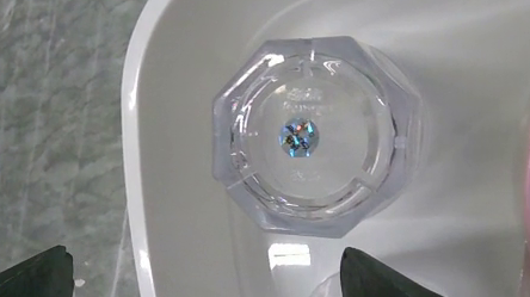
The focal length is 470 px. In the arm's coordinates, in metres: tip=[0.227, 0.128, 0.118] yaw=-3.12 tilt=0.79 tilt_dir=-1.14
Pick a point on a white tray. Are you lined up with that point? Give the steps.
White tray: pixel (478, 4)
Where the gripper would land if lowered straight down: (292, 203)
Error right in the picture ≈ 0.080 m
Error up in the picture ≈ 0.092 m
Picture right, in the arm's axes = (cos(yaw), sin(yaw)) = (cos(-3.12), sin(-3.12)) = (-1.000, -0.022)
Picture up, in the arm's axes = (-sin(yaw), cos(yaw)) = (0.022, -1.000)
Move = error right × picture right + error up × picture up = 0.080 × (-1.000, -0.022) + 0.092 × (0.022, -1.000) = (-0.078, -0.094) m
New position = tip + move = (0.227, 0.128) + (-0.078, -0.094) = (0.149, 0.034) m
Length of the move = √((-0.078)² + (-0.094)²) = 0.122 m
Lined up (within 0.02 m)? 0.122 ≥ 0.02, so no
